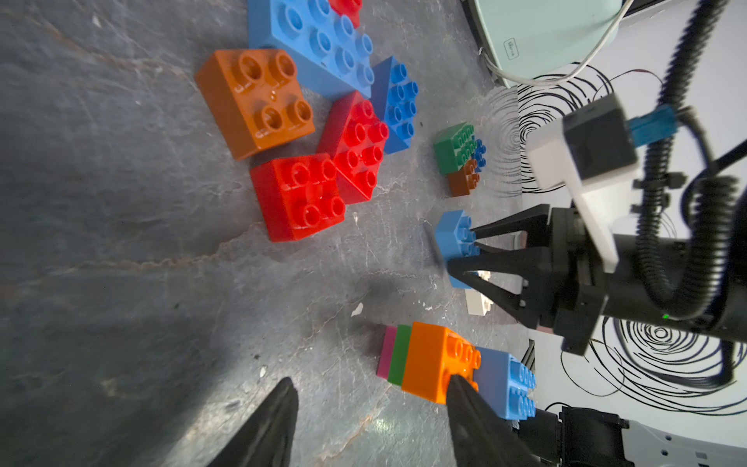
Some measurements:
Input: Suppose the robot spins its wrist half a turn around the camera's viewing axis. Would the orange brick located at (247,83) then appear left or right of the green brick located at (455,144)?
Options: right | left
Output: right
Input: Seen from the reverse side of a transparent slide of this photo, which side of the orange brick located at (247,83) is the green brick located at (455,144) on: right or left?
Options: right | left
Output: left
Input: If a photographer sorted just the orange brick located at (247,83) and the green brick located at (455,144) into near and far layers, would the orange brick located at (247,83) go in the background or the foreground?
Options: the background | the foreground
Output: the foreground
